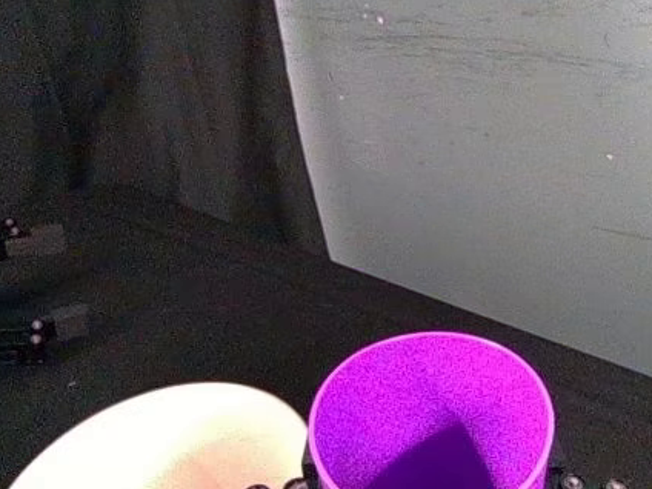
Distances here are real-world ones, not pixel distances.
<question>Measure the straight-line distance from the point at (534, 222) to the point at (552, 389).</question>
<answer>About 39.9 cm, straight-line.</answer>
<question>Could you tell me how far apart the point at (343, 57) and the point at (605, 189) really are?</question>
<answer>Somewhere around 41.6 cm.</answer>
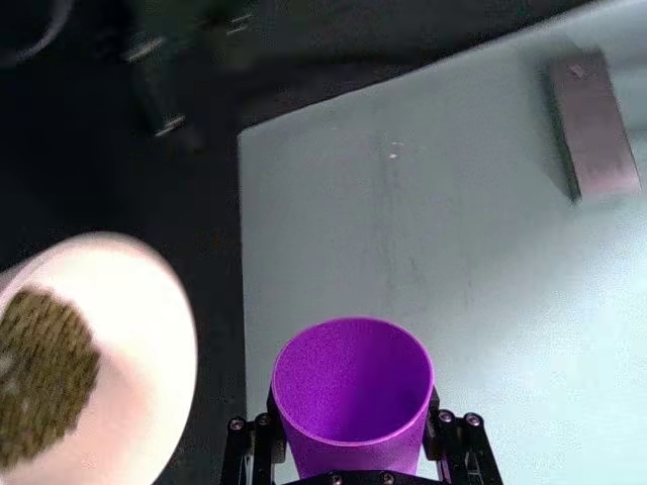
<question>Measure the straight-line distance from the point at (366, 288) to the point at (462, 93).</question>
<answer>About 42.7 cm, straight-line.</answer>
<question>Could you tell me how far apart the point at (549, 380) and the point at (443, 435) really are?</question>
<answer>Somewhere around 62.2 cm.</answer>
